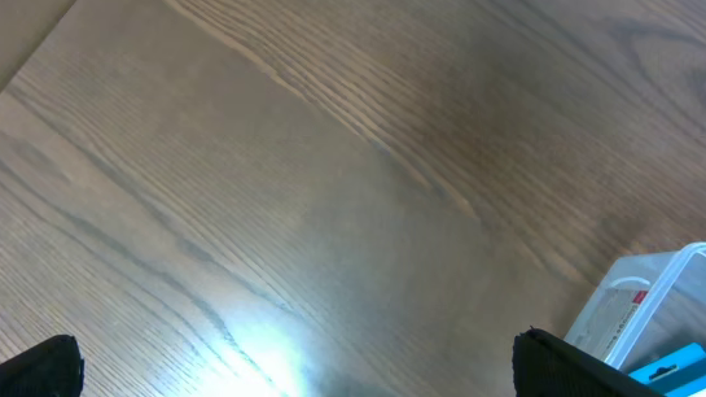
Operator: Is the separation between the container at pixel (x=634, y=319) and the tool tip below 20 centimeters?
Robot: No.
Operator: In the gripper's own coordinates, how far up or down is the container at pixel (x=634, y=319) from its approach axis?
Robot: Down 14.2 centimeters.
